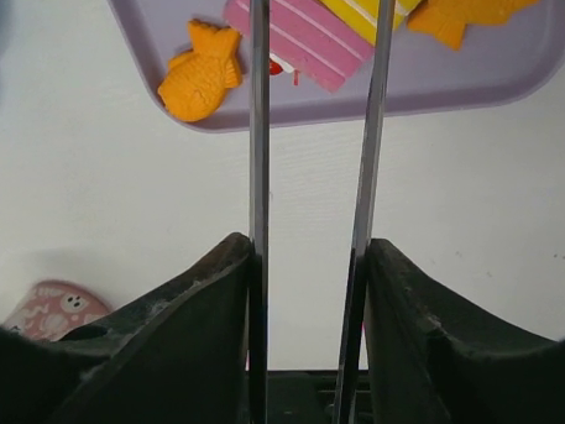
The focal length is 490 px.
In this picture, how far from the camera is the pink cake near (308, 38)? 0.217 meters
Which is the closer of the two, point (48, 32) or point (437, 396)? point (437, 396)
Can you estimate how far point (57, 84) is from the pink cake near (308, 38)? 0.173 meters
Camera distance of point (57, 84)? 0.303 meters
